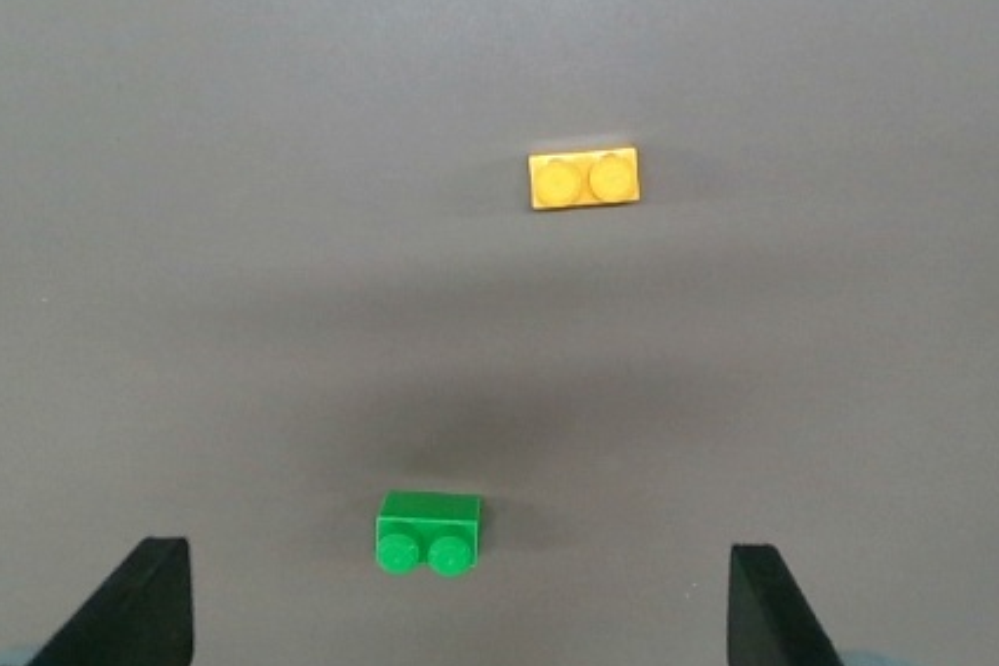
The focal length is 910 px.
> How far ahead of the fingertips, along the approach axis, is the yellow block near (584, 182)? Round it. Reply in plain English.
Looking down the gripper's axis, the fingertips are behind the yellow block near (584, 182) by 37 centimetres.
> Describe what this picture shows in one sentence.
A yellow toy brick and a green toy brick, each with two studs, lie apart on a plain grey surface, with two dark gripper fingers visible at the bottom corners.
> Alignment to the yellow block near (584, 182), two components please: lateral and vertical. Round it. Reply in plain English.
In the wrist camera view, aligning the jaws with the yellow block near (584, 182) takes a move of 5 centimetres right and 5 centimetres up.
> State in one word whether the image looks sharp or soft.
Soft
